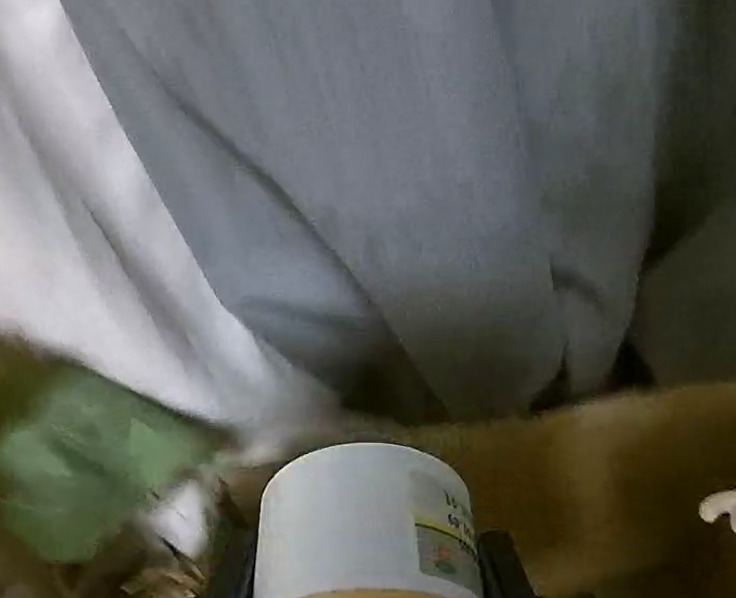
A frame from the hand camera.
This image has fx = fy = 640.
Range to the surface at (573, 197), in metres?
0.235 m
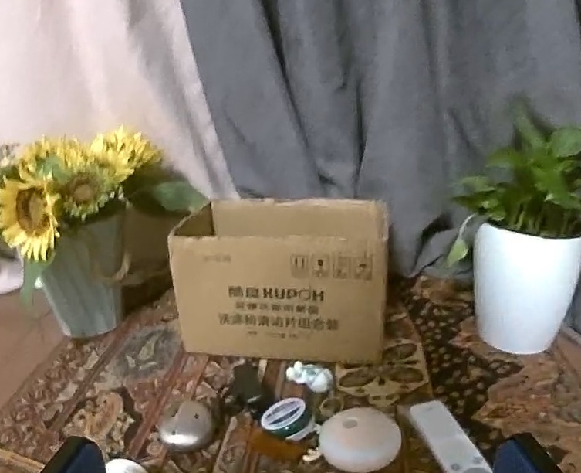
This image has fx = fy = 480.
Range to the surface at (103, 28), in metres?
0.594 m
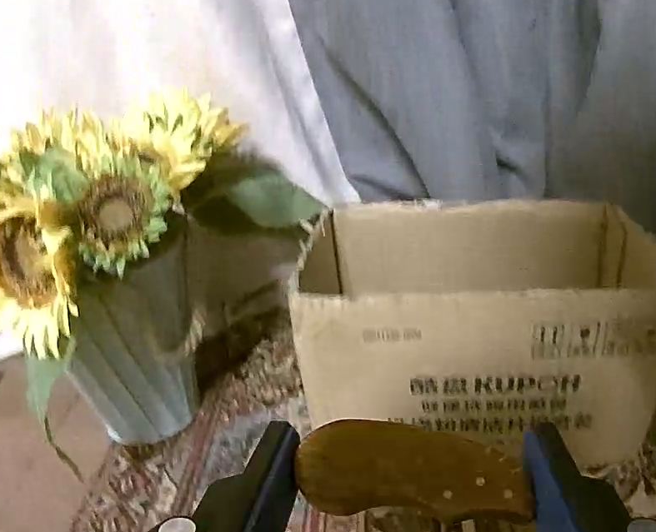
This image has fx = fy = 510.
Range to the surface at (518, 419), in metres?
0.292 m
